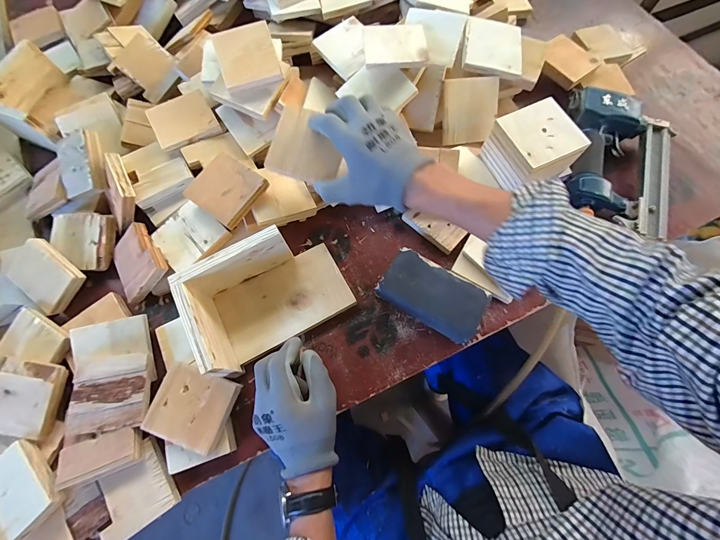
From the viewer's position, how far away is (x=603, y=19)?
2.163 feet

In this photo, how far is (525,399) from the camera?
47.9 centimetres

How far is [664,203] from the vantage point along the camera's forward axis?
48.0 cm

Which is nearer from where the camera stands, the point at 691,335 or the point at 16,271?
the point at 691,335

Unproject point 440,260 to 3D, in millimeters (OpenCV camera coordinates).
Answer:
(117, -14, 478)

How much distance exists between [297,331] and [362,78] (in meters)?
0.39

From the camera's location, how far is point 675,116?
1.883 feet

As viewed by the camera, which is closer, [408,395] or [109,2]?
[109,2]

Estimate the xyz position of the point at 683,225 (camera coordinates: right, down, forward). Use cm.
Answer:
(49.2, -6.7, 50.1)

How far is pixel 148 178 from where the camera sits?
472mm

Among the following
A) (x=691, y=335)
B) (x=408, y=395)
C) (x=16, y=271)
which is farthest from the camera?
(x=408, y=395)

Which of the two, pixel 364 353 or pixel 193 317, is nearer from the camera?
pixel 193 317

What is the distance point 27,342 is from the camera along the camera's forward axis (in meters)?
0.41

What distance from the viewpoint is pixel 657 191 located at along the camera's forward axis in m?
0.48

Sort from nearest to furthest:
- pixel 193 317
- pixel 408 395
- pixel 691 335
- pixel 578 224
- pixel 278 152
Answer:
pixel 691 335
pixel 578 224
pixel 193 317
pixel 278 152
pixel 408 395

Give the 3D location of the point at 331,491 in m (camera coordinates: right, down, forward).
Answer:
(-0.031, 0.241, 0.349)

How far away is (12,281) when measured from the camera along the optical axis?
17.77 inches

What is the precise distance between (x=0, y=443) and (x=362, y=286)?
498mm

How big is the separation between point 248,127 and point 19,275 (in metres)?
0.39

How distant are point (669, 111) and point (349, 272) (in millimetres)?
632

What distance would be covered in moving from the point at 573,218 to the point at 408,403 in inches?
32.50

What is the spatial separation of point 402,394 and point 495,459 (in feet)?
2.06

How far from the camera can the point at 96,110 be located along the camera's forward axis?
535 mm
